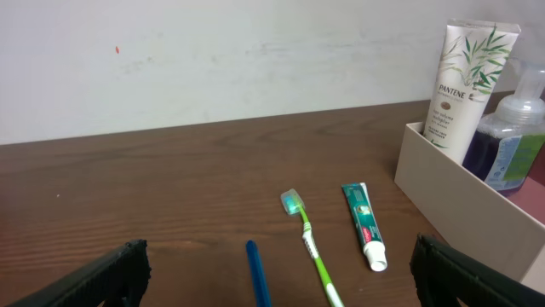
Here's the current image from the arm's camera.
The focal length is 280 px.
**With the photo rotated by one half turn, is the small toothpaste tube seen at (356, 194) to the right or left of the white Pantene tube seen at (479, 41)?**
right

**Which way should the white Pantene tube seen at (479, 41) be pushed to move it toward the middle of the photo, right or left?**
left

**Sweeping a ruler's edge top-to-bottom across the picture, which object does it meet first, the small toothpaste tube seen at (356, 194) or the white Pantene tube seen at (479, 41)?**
the white Pantene tube

